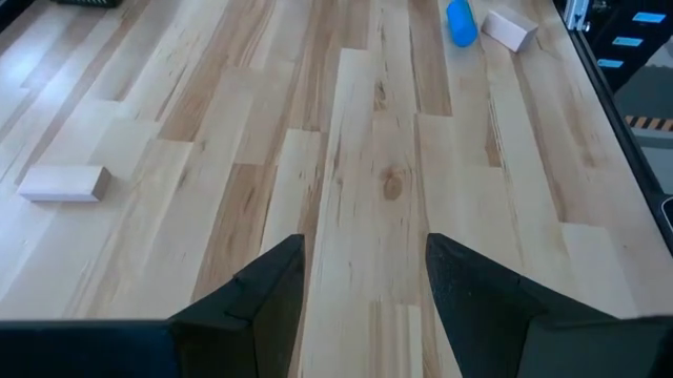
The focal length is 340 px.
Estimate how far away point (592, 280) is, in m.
0.281
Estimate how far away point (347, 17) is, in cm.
46.4
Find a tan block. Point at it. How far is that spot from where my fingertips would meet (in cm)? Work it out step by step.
Where the fingertips would meet: pixel (370, 251), depth ~ 11.0 cm
Tan block: pixel (55, 183), depth ~ 28.9 cm
Ahead = object depth - fingertip depth = 28.9 - 11.0 = 17.9 cm
Right of the fingertips ~ -25.4 cm
Down from the fingertips ~ -2.7 cm
Distance = sqrt(ahead**2 + right**2 + down**2) = sqrt(17.9**2 + (-25.4)**2 + (-2.7)**2) = 31.2 cm
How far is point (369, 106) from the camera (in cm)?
37.5
